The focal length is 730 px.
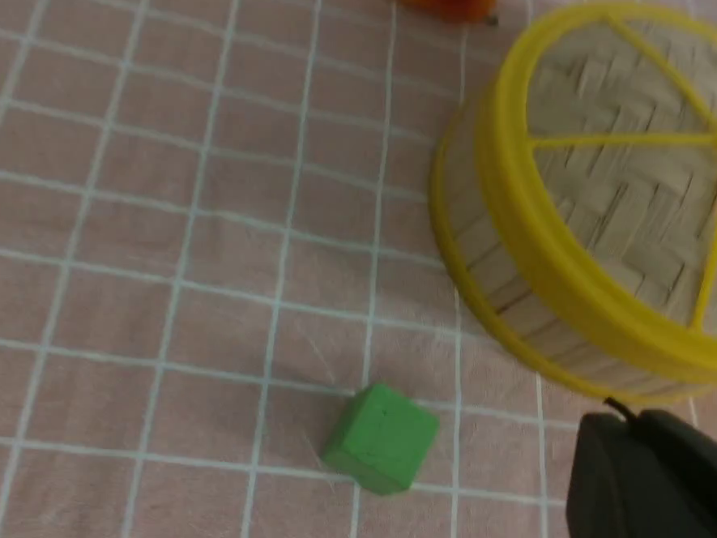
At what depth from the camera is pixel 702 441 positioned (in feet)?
0.346

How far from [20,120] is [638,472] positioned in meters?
0.337

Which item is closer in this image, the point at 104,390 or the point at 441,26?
the point at 104,390

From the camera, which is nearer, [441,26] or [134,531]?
[134,531]

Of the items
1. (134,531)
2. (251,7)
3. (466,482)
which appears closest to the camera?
(134,531)

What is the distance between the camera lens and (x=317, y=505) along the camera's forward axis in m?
0.325

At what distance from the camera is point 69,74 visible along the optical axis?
367 mm

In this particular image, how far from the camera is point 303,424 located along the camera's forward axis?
0.337 metres

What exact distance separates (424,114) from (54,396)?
25.5 centimetres

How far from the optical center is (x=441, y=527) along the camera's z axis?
34.1 cm

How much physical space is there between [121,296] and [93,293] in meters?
0.012

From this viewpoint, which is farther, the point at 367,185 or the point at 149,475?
the point at 367,185

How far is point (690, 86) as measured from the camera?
1.224ft

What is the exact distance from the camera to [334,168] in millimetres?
395

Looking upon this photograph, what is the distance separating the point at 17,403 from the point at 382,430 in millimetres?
153

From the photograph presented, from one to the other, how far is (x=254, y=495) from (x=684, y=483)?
9.83 inches

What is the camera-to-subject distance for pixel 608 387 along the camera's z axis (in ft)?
1.216

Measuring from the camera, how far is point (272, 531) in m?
0.315

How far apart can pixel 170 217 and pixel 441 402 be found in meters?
0.161

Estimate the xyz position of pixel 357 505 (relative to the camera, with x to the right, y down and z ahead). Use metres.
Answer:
(0.000, 0.108, 0.331)

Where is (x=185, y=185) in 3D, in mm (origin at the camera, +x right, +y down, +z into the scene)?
(-86, -41, 364)

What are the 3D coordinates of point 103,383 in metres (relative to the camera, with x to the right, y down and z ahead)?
(-0.111, 0.050, 0.314)

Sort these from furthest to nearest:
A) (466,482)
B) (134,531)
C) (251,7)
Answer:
(251,7)
(466,482)
(134,531)
